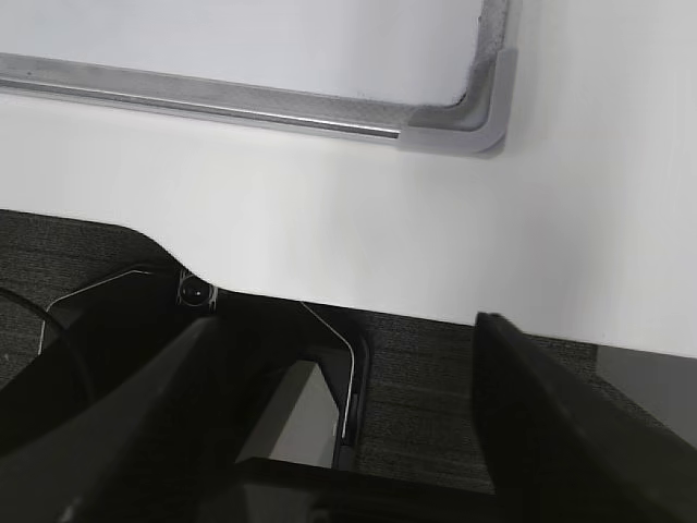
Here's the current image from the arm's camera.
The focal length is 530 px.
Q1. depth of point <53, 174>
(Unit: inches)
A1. 10.6 inches

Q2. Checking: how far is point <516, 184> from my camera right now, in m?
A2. 0.253 meters

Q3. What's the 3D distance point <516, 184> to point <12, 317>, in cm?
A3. 122.7 centimeters

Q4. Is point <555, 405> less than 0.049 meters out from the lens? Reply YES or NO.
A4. NO

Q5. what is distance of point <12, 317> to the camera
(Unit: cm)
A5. 115.8 centimeters

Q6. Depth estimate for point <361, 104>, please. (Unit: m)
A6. 0.245 meters

